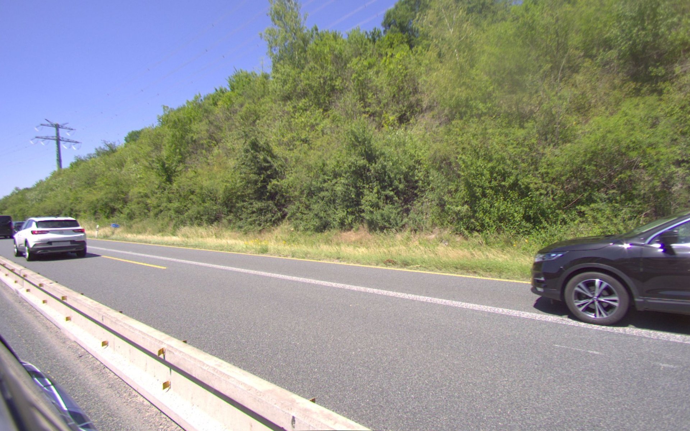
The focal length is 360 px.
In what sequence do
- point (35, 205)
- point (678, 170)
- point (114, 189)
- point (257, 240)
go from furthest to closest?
point (35, 205) > point (114, 189) > point (257, 240) > point (678, 170)

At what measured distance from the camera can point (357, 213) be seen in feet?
52.4

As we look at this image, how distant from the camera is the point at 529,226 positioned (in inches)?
433

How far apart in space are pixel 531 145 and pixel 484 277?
627 centimetres

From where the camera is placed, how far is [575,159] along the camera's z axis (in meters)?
10.5

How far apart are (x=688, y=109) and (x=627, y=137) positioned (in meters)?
2.32

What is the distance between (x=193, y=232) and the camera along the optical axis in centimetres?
2295

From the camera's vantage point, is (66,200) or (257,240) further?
(66,200)

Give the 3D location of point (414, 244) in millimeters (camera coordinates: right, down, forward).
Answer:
(2542, 1002, 12156)

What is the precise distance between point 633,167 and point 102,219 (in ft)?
143

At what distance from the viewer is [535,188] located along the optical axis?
33.9 ft

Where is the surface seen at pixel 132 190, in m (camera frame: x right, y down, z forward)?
(-20.58, -2.30, 35.58)

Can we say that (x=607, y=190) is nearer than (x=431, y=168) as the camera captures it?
Yes

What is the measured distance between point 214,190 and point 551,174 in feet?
62.4

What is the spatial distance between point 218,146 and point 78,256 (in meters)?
20.5

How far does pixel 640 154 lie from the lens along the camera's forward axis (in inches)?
370

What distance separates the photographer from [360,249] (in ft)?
44.1

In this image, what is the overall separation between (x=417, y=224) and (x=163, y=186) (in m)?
23.6

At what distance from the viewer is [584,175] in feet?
35.9

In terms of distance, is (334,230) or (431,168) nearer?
(431,168)

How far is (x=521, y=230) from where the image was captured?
11129mm

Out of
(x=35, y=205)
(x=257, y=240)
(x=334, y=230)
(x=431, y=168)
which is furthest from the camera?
(x=35, y=205)

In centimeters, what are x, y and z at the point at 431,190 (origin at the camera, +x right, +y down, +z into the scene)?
(376, -96, 1476)
